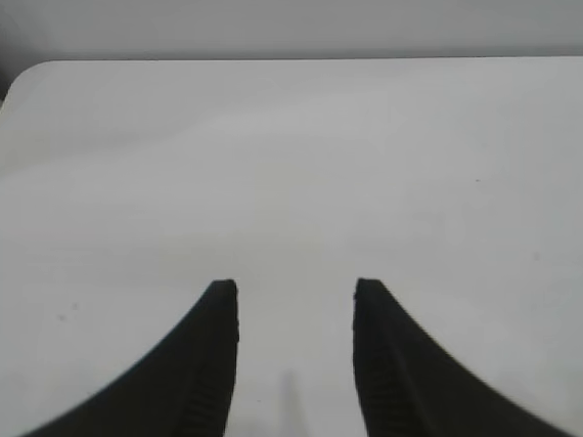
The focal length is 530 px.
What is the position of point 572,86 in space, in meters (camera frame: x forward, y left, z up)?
(0.385, -0.206, 0.097)

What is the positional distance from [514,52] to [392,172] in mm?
155

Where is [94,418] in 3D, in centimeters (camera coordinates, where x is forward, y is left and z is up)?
(7.0, 2.5, -2.6)

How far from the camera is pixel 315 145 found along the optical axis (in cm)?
38.0

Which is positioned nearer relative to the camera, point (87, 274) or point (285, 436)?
point (285, 436)

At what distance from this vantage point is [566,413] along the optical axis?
27.9 centimetres

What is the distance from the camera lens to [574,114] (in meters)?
0.372

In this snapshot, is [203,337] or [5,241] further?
[5,241]

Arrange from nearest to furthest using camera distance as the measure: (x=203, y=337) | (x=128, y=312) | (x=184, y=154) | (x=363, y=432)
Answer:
1. (x=203, y=337)
2. (x=363, y=432)
3. (x=128, y=312)
4. (x=184, y=154)

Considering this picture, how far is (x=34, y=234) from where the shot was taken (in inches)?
14.40

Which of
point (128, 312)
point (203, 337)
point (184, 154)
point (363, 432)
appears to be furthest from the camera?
point (184, 154)

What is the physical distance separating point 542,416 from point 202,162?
26.3 centimetres

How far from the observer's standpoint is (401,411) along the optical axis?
8.2 centimetres

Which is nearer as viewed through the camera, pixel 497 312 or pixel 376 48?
pixel 497 312

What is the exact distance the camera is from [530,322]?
0.997 feet

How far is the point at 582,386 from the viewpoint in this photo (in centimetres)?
28.5

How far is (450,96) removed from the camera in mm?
391

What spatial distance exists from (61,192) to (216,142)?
0.115 meters

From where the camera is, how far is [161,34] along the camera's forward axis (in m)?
0.426

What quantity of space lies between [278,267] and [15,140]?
0.776 ft

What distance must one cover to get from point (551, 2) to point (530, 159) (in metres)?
0.113

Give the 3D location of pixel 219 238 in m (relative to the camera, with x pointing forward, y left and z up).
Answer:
(0.350, 0.048, -0.013)

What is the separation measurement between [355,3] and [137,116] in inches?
7.33
